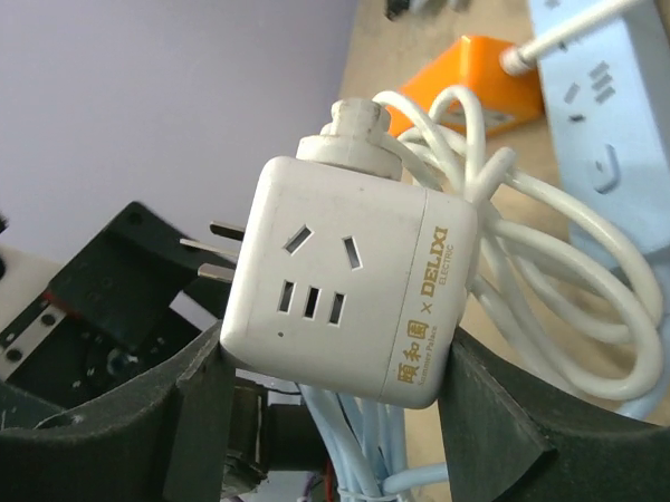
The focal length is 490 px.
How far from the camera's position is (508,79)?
0.242 m

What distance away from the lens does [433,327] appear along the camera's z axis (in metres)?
0.120

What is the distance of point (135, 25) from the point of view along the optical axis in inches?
23.90

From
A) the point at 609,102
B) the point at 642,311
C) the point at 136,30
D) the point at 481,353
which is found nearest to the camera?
the point at 481,353

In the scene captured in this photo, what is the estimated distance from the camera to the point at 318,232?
12.2cm

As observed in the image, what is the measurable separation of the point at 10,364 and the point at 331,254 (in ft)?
0.561

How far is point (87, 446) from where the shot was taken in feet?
0.199

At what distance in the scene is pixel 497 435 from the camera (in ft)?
0.291

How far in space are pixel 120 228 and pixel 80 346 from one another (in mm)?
58

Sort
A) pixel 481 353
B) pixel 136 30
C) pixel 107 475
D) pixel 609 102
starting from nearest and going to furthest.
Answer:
1. pixel 107 475
2. pixel 481 353
3. pixel 609 102
4. pixel 136 30

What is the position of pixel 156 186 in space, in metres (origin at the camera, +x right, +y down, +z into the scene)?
(-0.237, -0.085, 0.649)

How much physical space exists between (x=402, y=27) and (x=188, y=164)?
0.334m

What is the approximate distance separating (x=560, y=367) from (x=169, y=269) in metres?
0.177

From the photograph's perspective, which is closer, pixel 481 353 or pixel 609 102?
pixel 481 353

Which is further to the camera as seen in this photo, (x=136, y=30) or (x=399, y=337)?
(x=136, y=30)

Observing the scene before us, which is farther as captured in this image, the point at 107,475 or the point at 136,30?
the point at 136,30

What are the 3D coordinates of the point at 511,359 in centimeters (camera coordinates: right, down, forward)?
(9.4, 5.8, 25.5)

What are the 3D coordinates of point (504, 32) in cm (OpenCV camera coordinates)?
(10.9, -14.0, 30.8)

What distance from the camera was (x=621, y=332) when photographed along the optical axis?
172mm

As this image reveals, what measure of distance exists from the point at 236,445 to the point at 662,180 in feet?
1.198

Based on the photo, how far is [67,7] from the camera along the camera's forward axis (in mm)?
585

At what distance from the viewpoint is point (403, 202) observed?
121 millimetres

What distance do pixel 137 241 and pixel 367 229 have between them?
0.499ft
